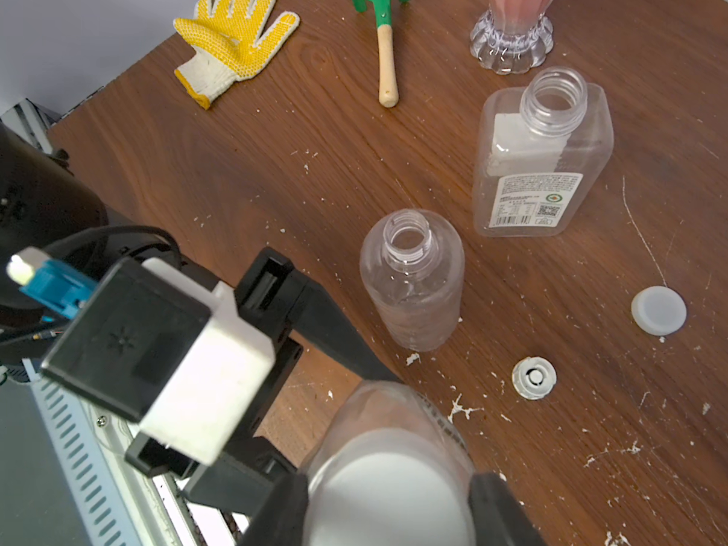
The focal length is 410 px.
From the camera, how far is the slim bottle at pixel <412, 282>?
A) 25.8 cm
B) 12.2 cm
A) 25.8 cm
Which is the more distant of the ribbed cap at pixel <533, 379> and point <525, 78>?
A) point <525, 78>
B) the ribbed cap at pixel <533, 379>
A) point <525, 78>
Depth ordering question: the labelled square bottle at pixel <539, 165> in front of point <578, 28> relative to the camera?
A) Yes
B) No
A) Yes
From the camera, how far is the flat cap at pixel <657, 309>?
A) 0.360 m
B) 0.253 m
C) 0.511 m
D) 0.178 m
A) 0.360 m
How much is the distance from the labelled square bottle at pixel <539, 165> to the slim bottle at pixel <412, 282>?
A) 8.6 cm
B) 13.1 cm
B) 13.1 cm
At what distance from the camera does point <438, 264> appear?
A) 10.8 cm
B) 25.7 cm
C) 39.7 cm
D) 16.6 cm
B) 25.7 cm
